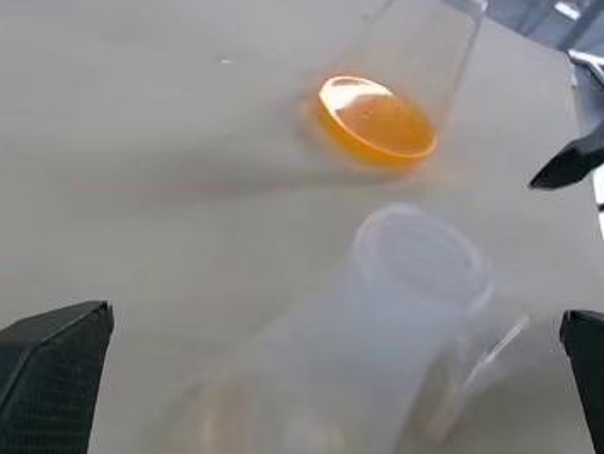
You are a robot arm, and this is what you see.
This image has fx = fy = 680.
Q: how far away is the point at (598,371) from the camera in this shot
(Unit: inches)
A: Its depth is about 4 in.
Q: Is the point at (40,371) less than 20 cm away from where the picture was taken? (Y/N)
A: Y
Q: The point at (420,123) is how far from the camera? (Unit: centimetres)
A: The camera is 49 cm from the point at (420,123).
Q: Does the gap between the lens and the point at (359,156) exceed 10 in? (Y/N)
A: Y
